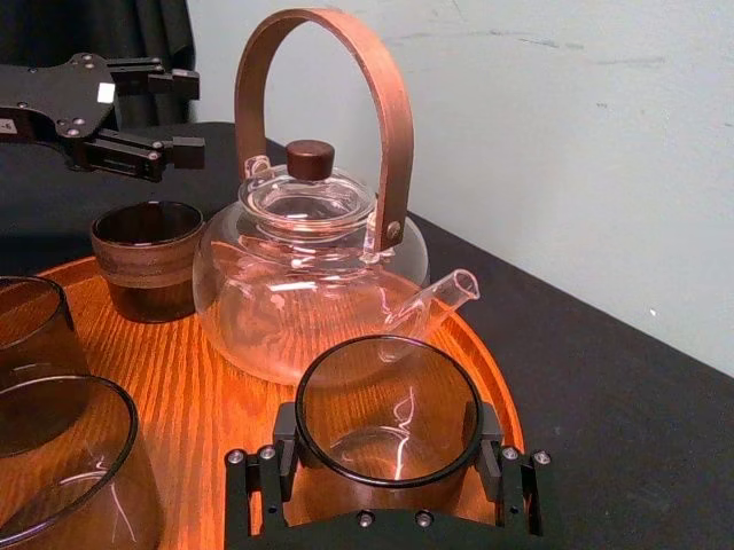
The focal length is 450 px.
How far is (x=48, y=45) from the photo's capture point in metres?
0.781

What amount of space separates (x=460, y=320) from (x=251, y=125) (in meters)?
0.179

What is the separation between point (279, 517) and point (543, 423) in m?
0.168

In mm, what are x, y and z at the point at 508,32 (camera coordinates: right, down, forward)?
(111, -200, 358)

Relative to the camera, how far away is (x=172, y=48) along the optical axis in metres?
0.838

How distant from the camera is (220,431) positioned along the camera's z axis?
227 millimetres

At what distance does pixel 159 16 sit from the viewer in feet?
2.667

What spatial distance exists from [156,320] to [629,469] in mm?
288

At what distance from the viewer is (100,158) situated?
260mm

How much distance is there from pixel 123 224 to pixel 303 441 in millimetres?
229

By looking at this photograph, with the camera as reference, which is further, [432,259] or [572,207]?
[432,259]

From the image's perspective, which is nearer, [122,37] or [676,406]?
[676,406]

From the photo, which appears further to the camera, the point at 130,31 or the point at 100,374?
the point at 130,31

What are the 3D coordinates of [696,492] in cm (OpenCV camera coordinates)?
(16.0, 10.3, 21.9)

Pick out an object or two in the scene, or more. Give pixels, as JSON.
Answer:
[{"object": "smoky brown glass", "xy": [388, 403]}]

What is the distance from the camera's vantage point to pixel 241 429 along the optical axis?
22.9 cm

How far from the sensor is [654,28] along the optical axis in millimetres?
282

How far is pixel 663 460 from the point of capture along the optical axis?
0.768ft
